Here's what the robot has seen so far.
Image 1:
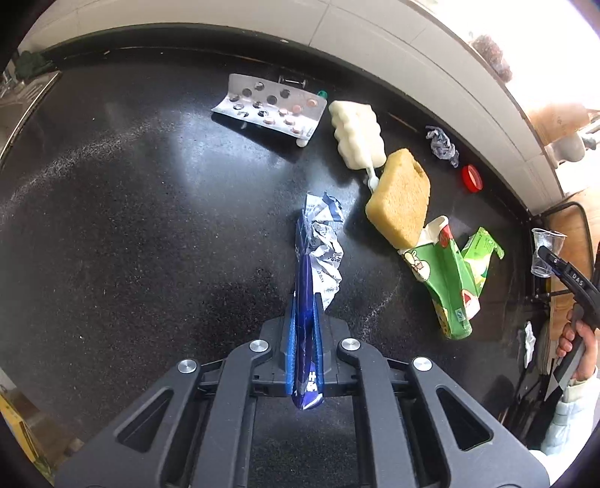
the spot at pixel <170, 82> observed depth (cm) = 19.5
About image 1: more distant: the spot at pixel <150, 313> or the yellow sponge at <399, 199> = yellow sponge at <399, 199>
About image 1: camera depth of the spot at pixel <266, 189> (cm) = 20.3
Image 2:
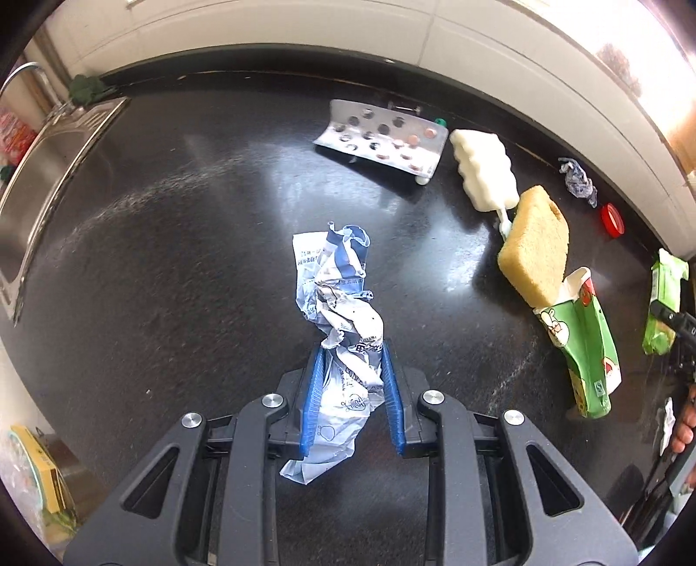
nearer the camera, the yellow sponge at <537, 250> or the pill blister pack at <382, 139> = yellow sponge
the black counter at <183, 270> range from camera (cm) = 18.4
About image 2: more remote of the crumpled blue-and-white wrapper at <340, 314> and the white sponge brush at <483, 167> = white sponge brush
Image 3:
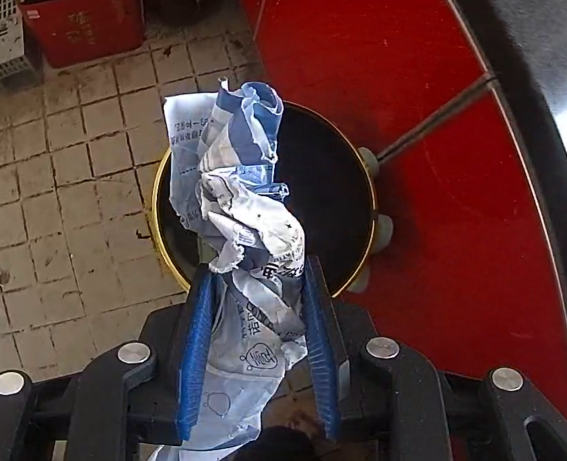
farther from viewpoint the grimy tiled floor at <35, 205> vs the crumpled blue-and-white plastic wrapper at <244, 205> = grimy tiled floor
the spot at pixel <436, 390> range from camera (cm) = 6.9
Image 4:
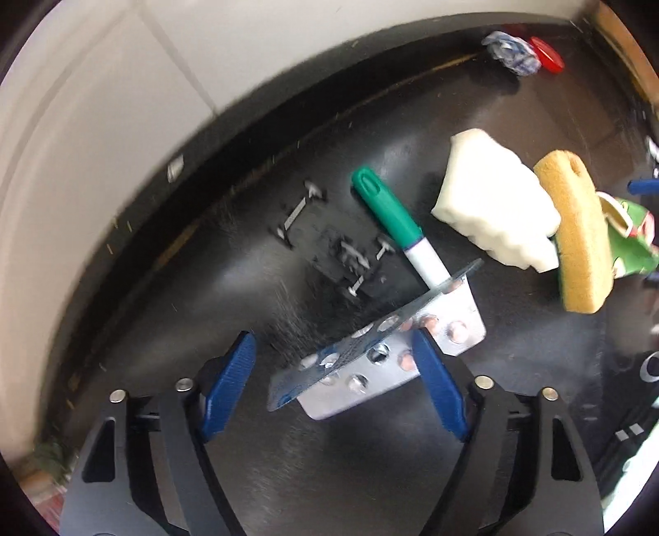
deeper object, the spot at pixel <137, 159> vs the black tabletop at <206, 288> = black tabletop at <206, 288>
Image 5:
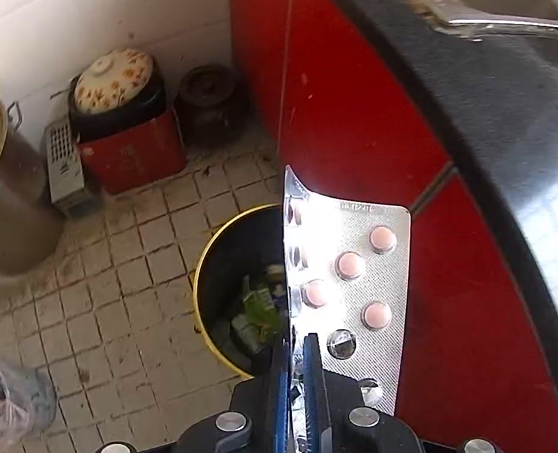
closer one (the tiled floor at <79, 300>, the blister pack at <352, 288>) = blister pack
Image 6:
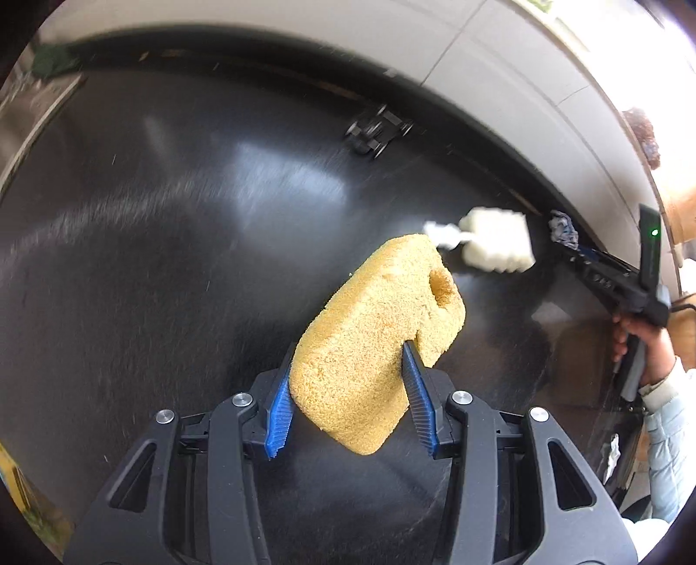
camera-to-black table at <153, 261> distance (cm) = 14.5
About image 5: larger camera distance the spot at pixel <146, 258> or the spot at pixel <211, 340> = spot at pixel <146, 258>
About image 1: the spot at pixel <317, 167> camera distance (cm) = 22.7
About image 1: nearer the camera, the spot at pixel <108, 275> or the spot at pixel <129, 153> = spot at pixel <108, 275>
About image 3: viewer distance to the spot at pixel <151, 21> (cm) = 95.9
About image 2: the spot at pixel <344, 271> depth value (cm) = 11.3
